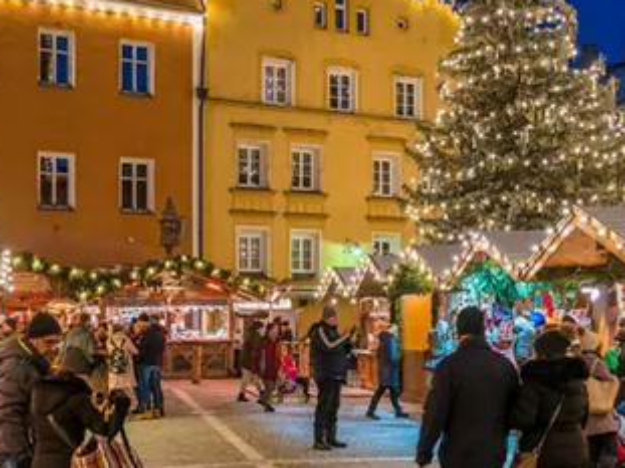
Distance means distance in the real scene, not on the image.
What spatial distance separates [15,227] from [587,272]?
63.1ft

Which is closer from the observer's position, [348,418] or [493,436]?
[493,436]

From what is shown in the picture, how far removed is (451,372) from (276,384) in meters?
14.3

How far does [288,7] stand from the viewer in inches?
1357

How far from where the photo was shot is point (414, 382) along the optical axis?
21754 mm

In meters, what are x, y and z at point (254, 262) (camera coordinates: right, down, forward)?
(-1.62, 0.80, 34.14)

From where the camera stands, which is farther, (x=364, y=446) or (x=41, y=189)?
(x=41, y=189)

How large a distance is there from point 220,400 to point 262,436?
6313 mm

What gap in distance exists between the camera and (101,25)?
31642 millimetres

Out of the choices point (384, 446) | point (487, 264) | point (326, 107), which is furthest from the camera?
point (326, 107)

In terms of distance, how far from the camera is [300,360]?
29.5 metres

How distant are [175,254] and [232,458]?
1828 cm

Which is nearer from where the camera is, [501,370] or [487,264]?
[501,370]

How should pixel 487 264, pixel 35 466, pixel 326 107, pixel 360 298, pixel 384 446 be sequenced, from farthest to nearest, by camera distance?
pixel 326 107 → pixel 360 298 → pixel 487 264 → pixel 384 446 → pixel 35 466

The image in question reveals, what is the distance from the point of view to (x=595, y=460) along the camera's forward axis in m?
10.5

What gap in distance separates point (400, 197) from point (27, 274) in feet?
36.3

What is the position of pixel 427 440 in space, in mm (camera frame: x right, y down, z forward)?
(703, 1266, 7318)

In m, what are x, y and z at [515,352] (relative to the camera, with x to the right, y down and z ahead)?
(2.87, 1.68, 16.86)

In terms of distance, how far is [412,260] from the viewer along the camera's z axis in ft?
73.7

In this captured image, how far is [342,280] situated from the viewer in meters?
27.5

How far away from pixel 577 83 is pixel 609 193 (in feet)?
8.75

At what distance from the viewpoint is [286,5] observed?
34.4 m

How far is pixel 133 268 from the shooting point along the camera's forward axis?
27776 millimetres
